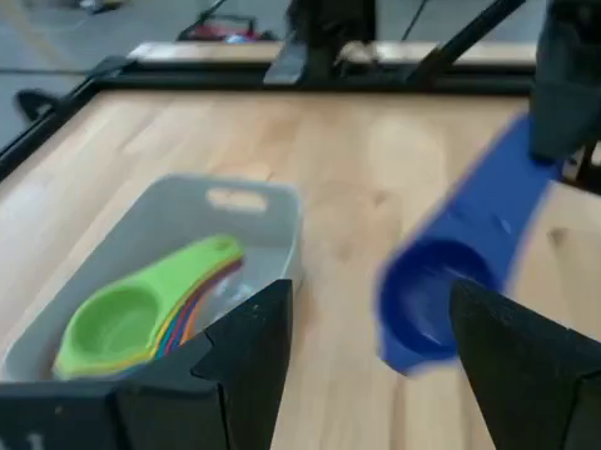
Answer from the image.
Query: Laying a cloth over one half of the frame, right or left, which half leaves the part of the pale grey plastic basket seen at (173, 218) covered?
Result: left
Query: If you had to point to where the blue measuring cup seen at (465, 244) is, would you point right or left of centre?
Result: right
